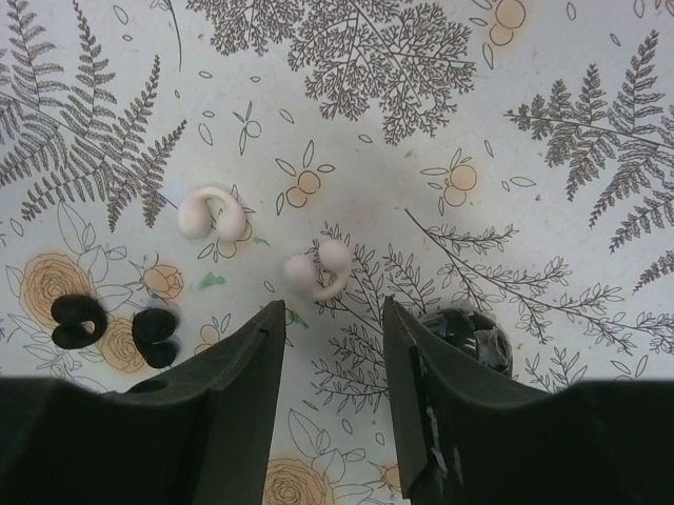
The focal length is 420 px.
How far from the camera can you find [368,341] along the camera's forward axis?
17.6 centimetres

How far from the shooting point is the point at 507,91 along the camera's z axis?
0.15 m

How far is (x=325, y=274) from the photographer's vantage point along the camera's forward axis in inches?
6.84

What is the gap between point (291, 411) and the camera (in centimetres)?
18.8

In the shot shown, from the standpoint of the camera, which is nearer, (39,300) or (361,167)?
(361,167)

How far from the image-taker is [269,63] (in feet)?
0.54

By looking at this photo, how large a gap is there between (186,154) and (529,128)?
0.14 m

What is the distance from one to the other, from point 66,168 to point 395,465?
0.20 metres

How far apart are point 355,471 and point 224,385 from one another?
0.14m

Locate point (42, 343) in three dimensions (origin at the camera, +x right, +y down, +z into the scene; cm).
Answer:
(-14.6, 4.3, 20.2)

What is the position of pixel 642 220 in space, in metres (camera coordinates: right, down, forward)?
(0.113, -0.014, 0.152)

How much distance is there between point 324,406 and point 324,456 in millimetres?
25

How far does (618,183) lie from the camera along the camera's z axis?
0.15 m

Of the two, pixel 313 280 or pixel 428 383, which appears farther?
pixel 313 280

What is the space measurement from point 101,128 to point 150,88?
1.14 inches

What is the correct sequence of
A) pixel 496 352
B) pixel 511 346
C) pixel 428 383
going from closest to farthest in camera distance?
1. pixel 428 383
2. pixel 496 352
3. pixel 511 346

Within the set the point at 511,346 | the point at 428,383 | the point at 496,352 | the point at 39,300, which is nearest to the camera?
the point at 428,383

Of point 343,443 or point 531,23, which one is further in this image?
point 343,443

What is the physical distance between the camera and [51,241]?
0.19m

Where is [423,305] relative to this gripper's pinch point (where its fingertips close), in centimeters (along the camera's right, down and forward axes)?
(3.7, 0.1, 2.1)

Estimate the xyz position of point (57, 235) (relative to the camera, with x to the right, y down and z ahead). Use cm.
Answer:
(-13.0, -1.0, 19.1)

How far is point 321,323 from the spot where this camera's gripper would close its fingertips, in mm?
31

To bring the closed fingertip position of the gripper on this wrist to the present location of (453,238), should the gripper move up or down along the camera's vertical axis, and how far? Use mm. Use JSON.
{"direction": "up", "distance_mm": 27}

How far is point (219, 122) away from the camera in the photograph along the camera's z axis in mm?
170

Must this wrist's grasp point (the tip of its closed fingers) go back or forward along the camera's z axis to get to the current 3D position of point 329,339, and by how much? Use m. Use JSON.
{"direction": "forward", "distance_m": 0.030}

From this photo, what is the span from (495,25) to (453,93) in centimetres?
2.7

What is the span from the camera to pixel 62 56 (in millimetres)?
176
